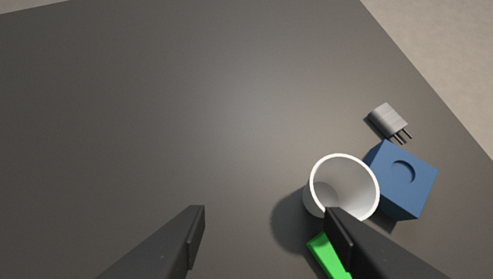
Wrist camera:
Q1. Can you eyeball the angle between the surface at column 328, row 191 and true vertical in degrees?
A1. About 90°

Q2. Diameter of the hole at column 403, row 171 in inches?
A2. About 1.2 inches

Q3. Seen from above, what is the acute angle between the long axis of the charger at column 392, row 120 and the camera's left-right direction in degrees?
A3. About 59°

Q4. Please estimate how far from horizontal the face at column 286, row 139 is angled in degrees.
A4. About 0°

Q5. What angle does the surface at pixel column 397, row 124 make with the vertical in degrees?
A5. About 90°

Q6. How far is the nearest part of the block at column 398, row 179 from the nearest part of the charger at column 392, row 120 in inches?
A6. About 1.1 inches

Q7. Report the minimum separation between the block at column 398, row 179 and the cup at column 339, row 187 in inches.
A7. About 0.4 inches

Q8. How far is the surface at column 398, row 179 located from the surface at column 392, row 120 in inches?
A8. About 3.8 inches

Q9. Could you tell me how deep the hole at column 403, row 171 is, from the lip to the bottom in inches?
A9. About 0.2 inches

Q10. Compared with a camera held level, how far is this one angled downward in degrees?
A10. About 66°

